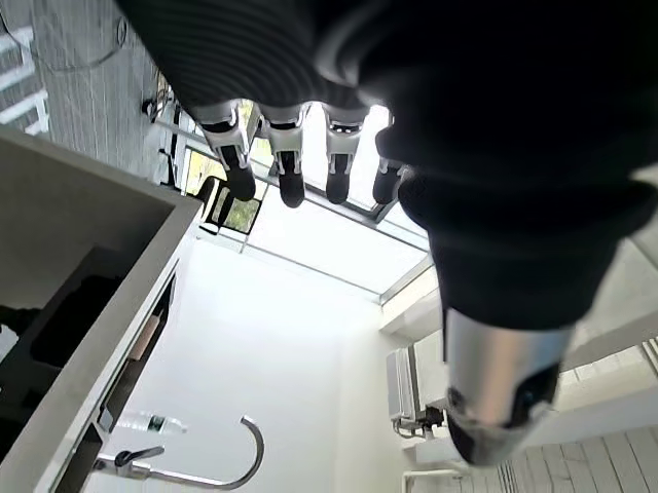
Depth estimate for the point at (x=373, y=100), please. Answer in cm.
Approx. 6.7 centimeters

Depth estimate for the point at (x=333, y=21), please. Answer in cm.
Approx. 6.0 centimeters

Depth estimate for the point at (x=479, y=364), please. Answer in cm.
Approx. 9.0 centimeters

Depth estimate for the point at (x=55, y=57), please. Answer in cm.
Approx. 112.9 centimeters

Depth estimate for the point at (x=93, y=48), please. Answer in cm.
Approx. 131.8 centimeters

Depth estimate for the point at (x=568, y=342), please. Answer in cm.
Approx. 8.2 centimeters

